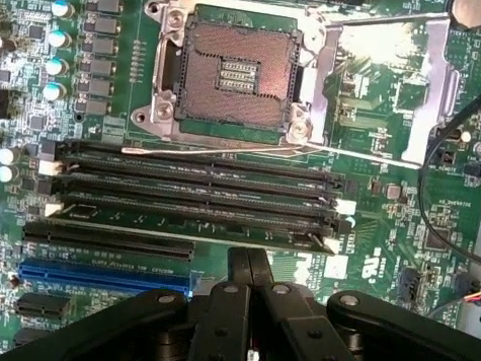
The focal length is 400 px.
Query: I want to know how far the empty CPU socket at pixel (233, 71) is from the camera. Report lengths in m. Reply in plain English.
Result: The empty CPU socket at pixel (233, 71) has a depth from the camera of 0.205 m.
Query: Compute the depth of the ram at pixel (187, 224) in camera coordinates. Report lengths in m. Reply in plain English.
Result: The camera sees the ram at pixel (187, 224) at a depth of 0.200 m.
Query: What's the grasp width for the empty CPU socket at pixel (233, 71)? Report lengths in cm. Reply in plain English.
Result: The empty CPU socket at pixel (233, 71) is approximately 5.8 cm in width.
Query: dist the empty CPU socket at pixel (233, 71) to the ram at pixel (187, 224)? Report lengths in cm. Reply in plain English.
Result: distance from the empty CPU socket at pixel (233, 71) to the ram at pixel (187, 224) is roughly 8.1 cm
